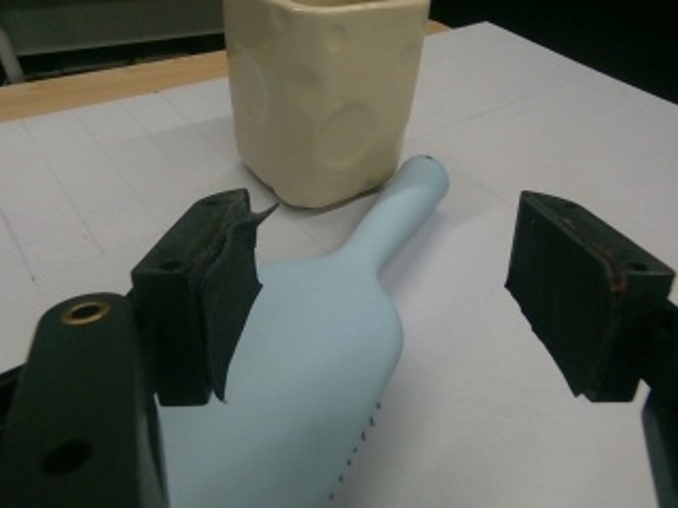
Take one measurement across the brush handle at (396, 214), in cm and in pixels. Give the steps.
Real size ≈ 2.4 cm
Edge pixels: (377, 200), (416, 229)
Size in the image = √((416 − 377)² + (229 − 200)²) = 49 px
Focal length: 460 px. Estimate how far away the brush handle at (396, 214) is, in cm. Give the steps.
Distance = focal length × real size / size in the image = 460 × 2.4 / 49 = 22.5 cm
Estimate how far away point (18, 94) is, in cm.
36.1
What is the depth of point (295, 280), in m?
0.174
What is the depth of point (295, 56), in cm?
19.4
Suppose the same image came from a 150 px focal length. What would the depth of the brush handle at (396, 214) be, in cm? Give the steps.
Distance = focal length × real size / size in the image = 150 × 2.4 / 49 = 7.3 cm
